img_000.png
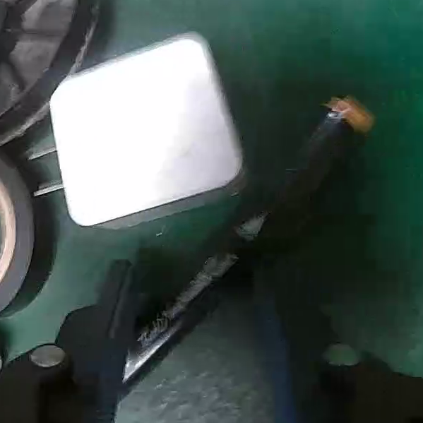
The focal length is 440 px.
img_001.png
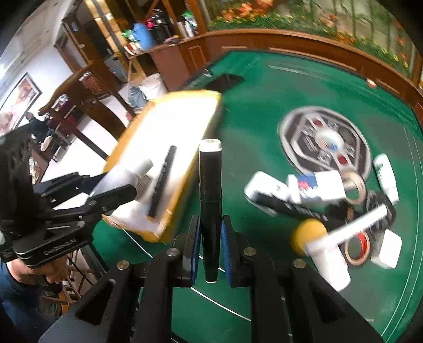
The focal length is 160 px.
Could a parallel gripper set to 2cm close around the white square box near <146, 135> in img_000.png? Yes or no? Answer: no
